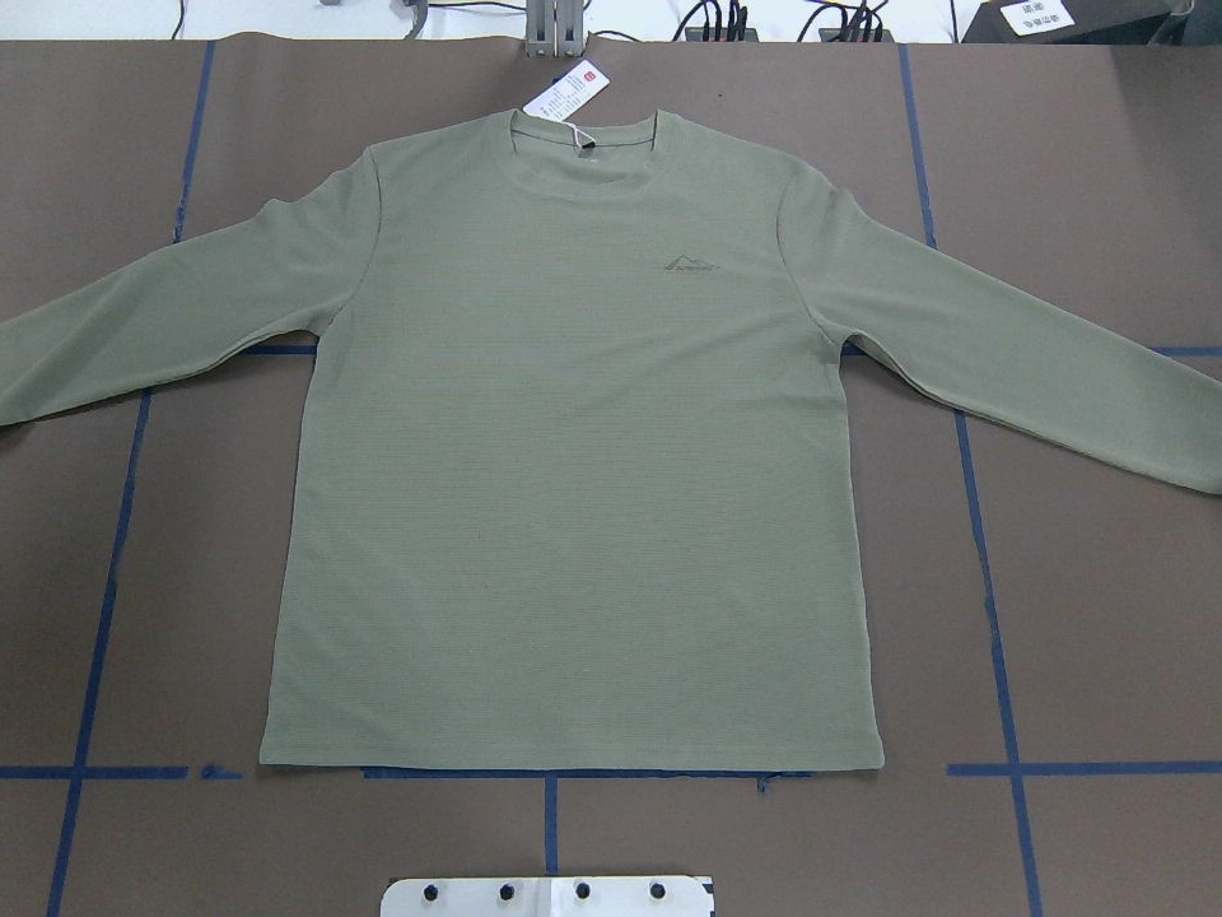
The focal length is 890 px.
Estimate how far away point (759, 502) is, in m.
0.84
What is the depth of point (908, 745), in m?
0.77
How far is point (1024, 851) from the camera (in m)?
0.74
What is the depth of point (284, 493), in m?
0.85
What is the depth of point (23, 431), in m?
0.86
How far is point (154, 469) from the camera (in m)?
0.85
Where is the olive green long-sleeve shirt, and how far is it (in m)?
(574, 478), 0.852 m
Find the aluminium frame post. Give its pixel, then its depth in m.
(554, 27), 0.987 m
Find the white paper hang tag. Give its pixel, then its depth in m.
(570, 91), 1.013 m
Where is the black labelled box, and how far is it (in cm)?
(1013, 22), 110.4 cm
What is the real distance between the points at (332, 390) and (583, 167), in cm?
36.5
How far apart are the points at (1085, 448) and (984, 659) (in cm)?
23.7
